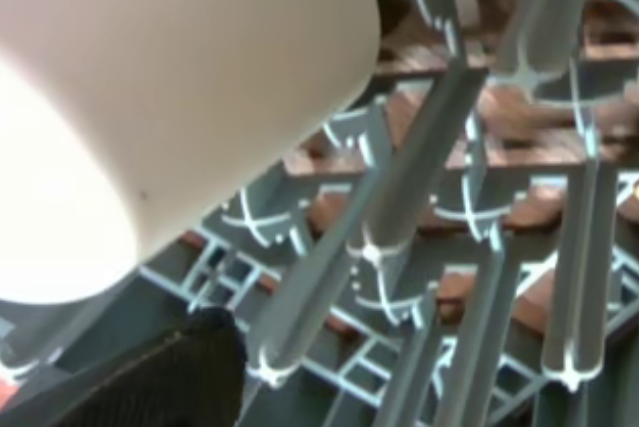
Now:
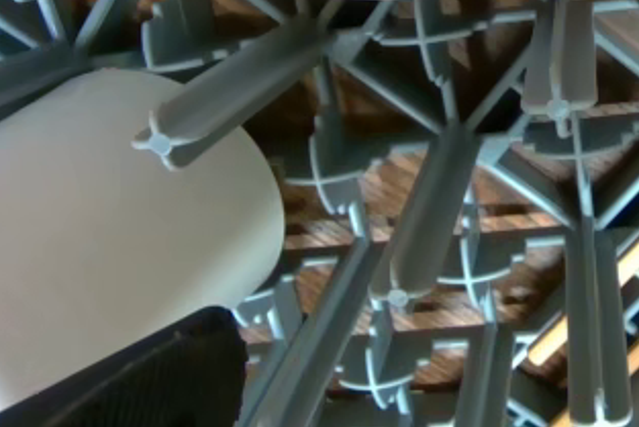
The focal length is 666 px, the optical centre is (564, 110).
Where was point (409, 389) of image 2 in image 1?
[501, 227]
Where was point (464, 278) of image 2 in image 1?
[572, 102]
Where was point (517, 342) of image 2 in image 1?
[620, 180]
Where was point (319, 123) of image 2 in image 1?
out of view
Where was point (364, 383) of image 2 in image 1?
[460, 210]
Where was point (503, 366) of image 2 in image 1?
[607, 202]
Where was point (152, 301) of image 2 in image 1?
[249, 86]
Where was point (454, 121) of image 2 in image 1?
out of view
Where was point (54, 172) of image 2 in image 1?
out of view
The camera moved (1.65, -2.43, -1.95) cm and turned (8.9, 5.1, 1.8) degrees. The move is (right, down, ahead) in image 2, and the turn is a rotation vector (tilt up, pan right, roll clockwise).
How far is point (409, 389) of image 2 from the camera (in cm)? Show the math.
In image 1: (501, 227)
Lens distortion: small
Without the rotation = (501, 227) rotated by (-8.9, -5.1, -1.8) degrees = (442, 343)
Disparity in y = 343 - 389 = -46 px
Pixels from centre = 343 - 110 = 233 px
Depth = (focal length * move down - pixels from centre * move ahead) / disparity = (666 * (-2.43) - 233 * (-1.95)) / (-46) = (-1618.38 - (-454.35)) / (-46) = -1164.03 / (-46) = 25.3 cm
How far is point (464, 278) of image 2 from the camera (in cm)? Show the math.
In image 1: (572, 102)
Lens distortion: small
Without the rotation = (572, 102) rotated by (-8.9, -5.1, -1.8) degrees = (514, 207)
Disparity in y = 207 - 278 = -71 px
Pixels from centre = 207 - 110 = 97 px
Depth = (focal length * move down - pixels from centre * move ahead) / disparity = (666 * (-2.43) - 97 * (-1.95)) / (-71) = (-1618.38 - (-189.15)) / (-71) = -1429.23 / (-71) = 20.1 cm
